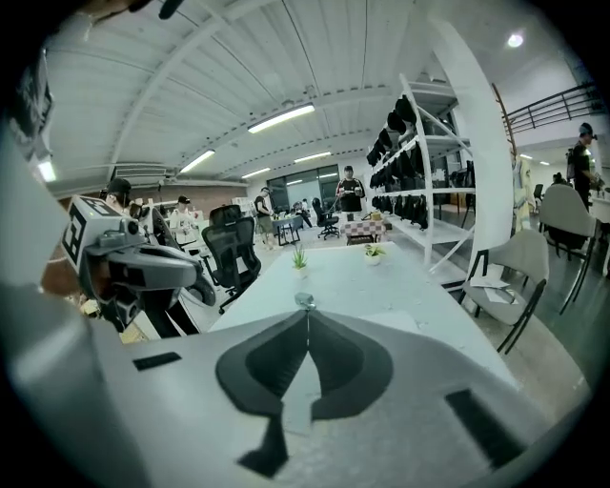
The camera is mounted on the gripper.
The surface at 253,225 is at a depth of 1.44 m.
Of the surface at 247,236 and the surface at 379,115, the one in front from the camera's view is the surface at 247,236.
From the viewpoint of this photo, the surface at 411,128 is 1.01 m away.
Between the surface at 247,236 and the surface at 231,214, the distance is 0.28 m.
The direct distance between the surface at 389,135 and the surface at 253,225 works out to 2.03 m.
distance from the surface at 411,128 to the surface at 379,115 is roughly 2.55 m
The depth of the surface at 240,158 is 4.10 m.
